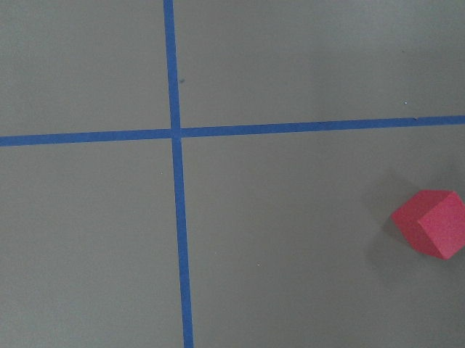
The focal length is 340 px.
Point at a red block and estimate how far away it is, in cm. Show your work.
Position in the image: (430, 220)
Opposite edges: (414, 195), (459, 249)
Size in the image = sqrt((459 - 414)**2 + (249 - 195)**2) = 70 px
Real size ~ 7.0 cm
Distance = focal length * real size / size in the image = 340 * 7.0 / 70 = 34.0 cm
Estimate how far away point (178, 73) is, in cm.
35.6
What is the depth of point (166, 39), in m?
0.355
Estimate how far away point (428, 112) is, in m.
0.382
